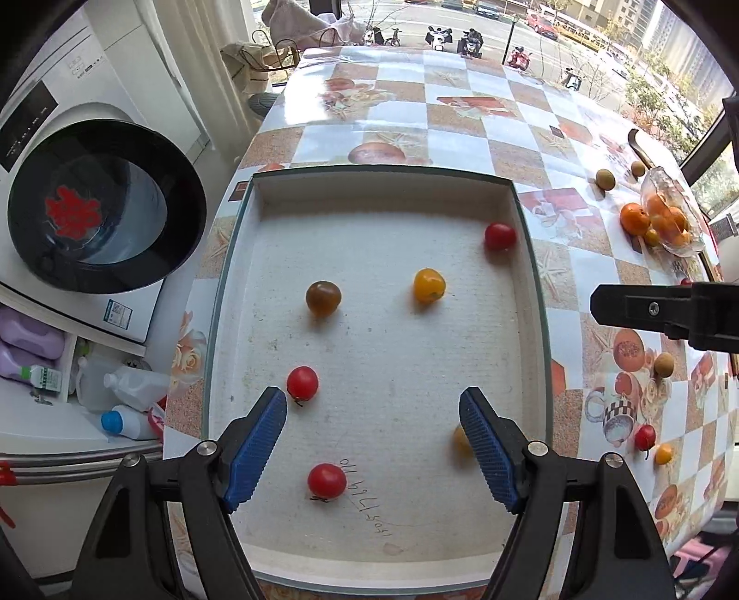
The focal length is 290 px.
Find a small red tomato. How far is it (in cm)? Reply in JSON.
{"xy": [327, 480], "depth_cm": 14.2}
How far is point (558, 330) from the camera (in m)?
0.19
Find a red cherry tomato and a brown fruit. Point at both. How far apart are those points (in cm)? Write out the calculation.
Red cherry tomato: at (304, 380), depth: about 16.3 cm
Brown fruit: at (324, 294), depth: about 17.5 cm
Gap in the image plane: about 5.2 cm
Depth gap = 17.5 - 16.3 = 1.2 cm
Distance = sqrt(gap in the image plane^2 + depth gap^2) = sqrt(5.2^2 + 1.2^2) = 5.3 cm
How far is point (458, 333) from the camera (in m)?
0.19
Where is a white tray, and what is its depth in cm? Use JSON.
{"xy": [393, 365], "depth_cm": 18.0}
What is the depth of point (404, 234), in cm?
20.9
